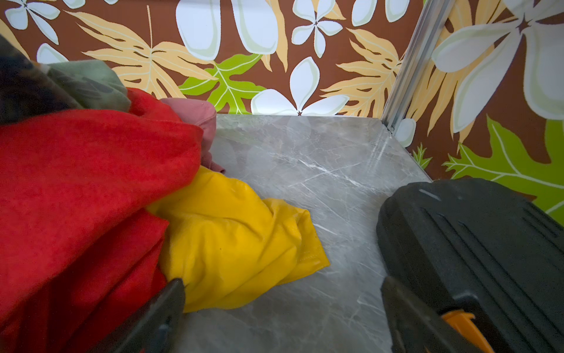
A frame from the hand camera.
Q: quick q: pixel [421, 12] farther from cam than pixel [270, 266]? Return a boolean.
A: true
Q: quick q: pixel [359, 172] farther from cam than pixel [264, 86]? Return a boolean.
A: false
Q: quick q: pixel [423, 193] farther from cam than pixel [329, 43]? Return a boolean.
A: false
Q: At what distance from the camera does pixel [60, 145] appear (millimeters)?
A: 91
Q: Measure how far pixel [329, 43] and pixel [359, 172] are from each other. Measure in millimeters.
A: 258
